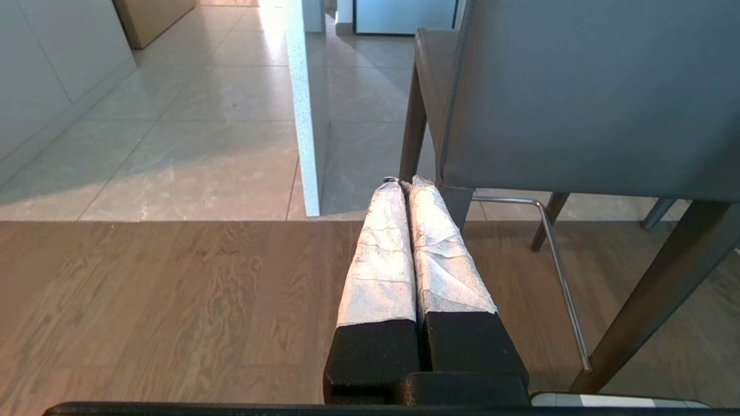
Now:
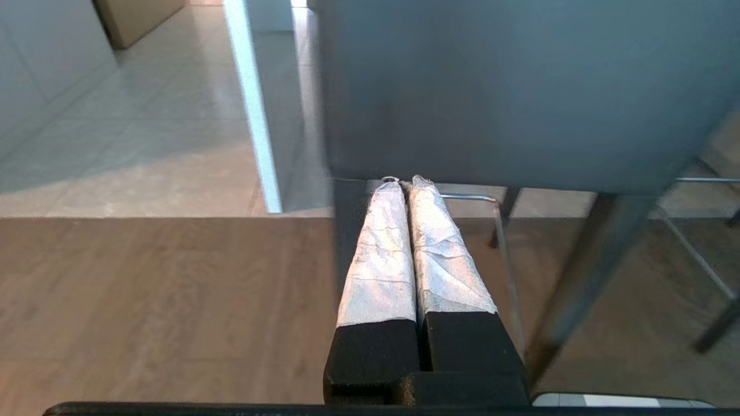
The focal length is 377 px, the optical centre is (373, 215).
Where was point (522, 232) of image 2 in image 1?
[562, 235]
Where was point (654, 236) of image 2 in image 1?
hidden
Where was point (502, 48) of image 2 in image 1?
[655, 59]
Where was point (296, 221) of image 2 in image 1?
[335, 224]
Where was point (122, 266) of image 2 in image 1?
[164, 271]
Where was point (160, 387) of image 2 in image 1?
[217, 395]
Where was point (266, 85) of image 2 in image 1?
[313, 88]
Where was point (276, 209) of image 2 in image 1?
[315, 212]
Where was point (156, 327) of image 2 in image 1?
[206, 333]
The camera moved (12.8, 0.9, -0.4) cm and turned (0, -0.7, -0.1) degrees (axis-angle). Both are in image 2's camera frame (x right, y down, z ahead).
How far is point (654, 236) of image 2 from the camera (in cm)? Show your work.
Same point in image 1: hidden, so can't triangulate
Estimated depth ≈ 110.4 cm
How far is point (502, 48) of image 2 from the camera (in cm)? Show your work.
Same point in image 1: (655, 59)
Lens distortion: small
Without the rotation = (655, 59) rotated by (0, 0.7, 0.1) degrees = (663, 58)
Disparity in x = 663 - 502 = 161 px
Pixels from centre = 663 - 373 = 290 px
Depth = (focal length * move right - pixels from centre * move ahead) / disparity = (377 * 12.8 - 290 * (-0.4)) / 161 = (4825.6 - (-116)) / 161 = 4941.6 / 161 = 30.7 cm
